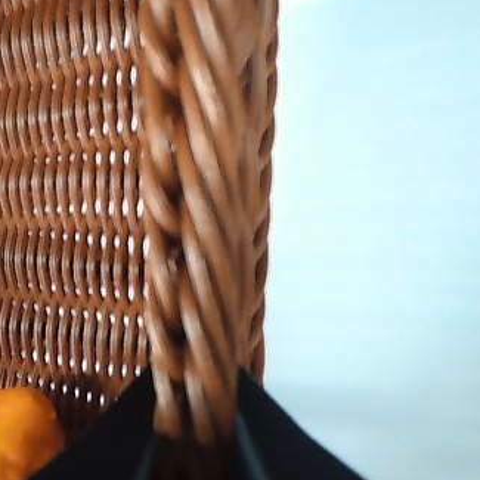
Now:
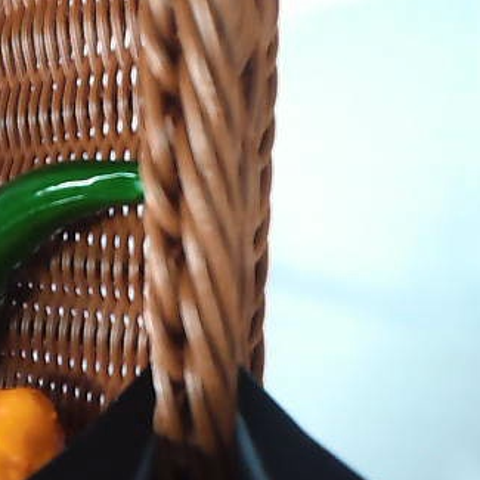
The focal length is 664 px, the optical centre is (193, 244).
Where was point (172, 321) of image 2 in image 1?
moved
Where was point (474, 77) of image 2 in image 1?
hidden
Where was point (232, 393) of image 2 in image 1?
on the gripper
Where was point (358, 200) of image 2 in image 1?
hidden
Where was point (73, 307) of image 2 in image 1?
moved
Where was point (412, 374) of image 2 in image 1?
out of view
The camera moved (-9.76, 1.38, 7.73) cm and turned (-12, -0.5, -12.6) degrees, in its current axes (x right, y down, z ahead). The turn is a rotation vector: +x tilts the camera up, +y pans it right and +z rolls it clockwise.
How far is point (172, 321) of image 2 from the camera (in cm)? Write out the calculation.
Same point in image 1: it moved, so can't triangulate
Depth by eye ≈ 10.5 cm
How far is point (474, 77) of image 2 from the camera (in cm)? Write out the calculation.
Same point in image 1: hidden, so can't triangulate
Depth by eye ≈ 28.6 cm
